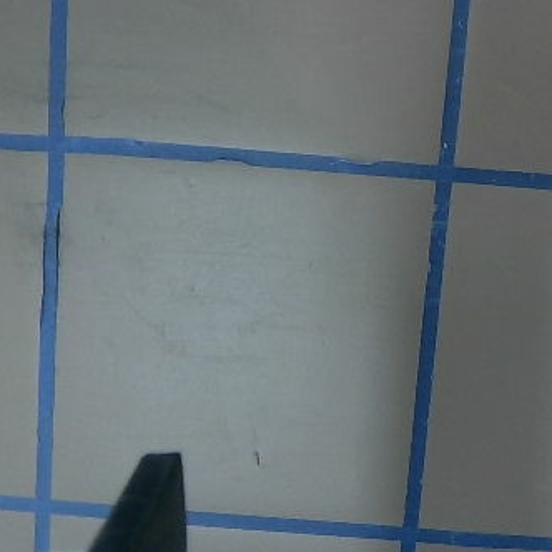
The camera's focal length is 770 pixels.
* **fingertip-to-blue tape grid near 52,143 lateral offset (inches; use signs: + is right):** -7.8
* **TCP vertical move in camera frame for the blue tape grid near 52,143:** up
